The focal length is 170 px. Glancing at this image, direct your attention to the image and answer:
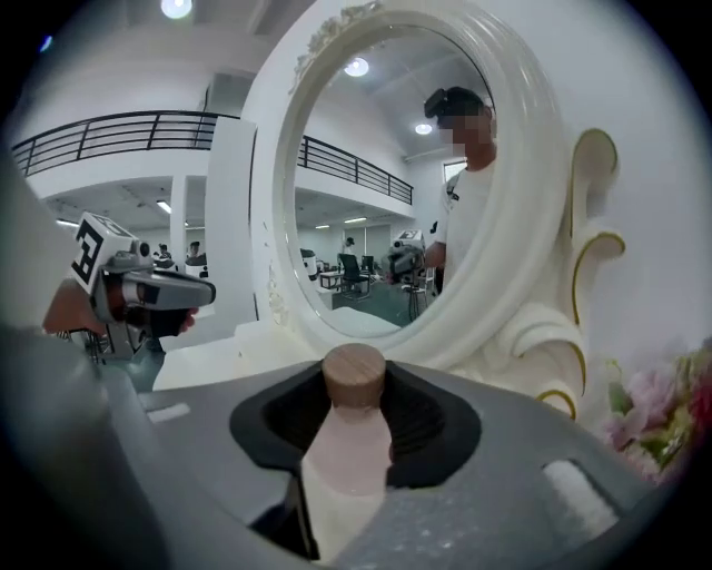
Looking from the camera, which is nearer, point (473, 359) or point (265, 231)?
point (473, 359)

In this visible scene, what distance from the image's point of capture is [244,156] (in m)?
0.717

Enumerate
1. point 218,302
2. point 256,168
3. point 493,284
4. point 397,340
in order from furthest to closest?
point 218,302
point 256,168
point 397,340
point 493,284

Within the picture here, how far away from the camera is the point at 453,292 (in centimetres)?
11.5

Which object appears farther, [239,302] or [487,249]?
[239,302]

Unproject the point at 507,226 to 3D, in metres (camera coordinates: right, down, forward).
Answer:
(0.097, -0.036, 0.083)

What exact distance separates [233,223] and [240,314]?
0.522 meters

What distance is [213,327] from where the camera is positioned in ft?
2.482

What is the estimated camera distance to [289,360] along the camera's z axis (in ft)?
1.182

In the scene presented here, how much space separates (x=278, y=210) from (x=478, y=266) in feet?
1.434

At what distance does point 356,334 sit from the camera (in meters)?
0.258

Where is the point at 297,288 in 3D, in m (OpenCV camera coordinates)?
(-0.136, 0.016, 0.375)

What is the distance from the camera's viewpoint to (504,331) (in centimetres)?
9.2

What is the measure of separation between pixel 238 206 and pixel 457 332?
1079mm

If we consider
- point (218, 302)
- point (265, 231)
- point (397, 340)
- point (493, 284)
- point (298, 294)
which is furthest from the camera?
point (218, 302)

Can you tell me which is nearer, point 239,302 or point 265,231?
point 265,231

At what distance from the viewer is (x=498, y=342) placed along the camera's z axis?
0.312 ft

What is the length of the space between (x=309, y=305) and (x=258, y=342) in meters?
0.218

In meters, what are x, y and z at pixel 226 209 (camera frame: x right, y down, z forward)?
(-0.699, -0.388, 0.728)

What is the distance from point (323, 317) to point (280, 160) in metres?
0.405

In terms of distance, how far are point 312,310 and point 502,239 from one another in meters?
0.330

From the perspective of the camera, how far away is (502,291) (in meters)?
0.089

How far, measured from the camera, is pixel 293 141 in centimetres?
34.5
